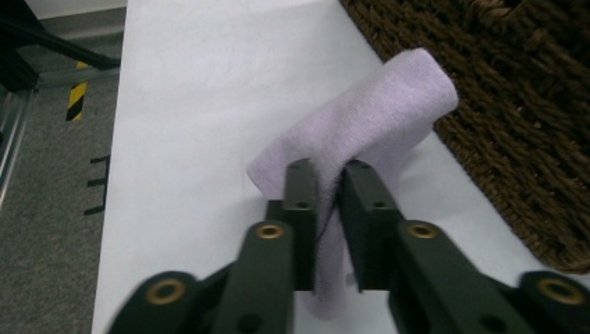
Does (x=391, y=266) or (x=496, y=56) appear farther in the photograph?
(x=496, y=56)

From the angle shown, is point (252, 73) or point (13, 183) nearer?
point (252, 73)

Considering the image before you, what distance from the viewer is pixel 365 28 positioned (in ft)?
0.742

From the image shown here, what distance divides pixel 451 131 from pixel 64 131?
3.940ft

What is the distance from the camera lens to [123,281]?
137 millimetres

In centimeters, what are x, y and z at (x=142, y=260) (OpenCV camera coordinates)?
(-7.2, 4.4, 14.2)

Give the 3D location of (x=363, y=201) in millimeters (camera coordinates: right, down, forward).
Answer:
(18, 9, 79)

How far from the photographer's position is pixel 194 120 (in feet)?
0.624

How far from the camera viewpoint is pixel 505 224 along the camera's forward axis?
5.84 inches

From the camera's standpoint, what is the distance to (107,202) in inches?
6.28

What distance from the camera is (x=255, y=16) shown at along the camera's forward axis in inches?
9.94

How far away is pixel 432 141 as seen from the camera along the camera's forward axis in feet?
0.582

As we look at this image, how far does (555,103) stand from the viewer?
112 millimetres

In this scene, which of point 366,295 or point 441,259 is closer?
point 441,259

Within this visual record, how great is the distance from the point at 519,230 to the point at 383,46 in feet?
0.457

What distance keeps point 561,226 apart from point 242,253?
0.135 meters

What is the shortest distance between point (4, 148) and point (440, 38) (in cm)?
126.3

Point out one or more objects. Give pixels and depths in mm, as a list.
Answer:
- basket wall (528,139): 127 mm
